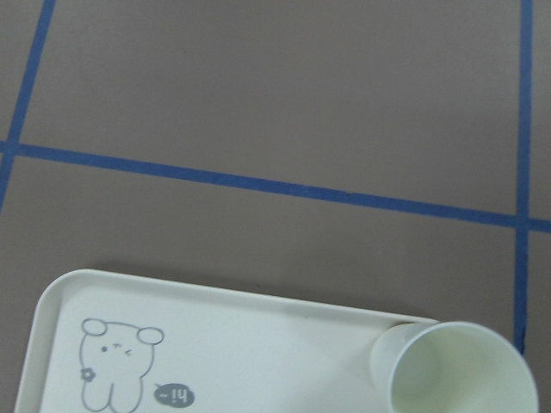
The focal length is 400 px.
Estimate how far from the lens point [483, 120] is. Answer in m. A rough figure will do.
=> 0.32 meters.
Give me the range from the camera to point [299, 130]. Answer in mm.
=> 318 millimeters.
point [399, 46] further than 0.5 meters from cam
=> Nope.
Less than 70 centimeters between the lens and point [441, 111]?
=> Yep.
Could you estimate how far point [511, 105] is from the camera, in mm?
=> 322 millimeters.
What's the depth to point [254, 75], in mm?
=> 327 millimeters.
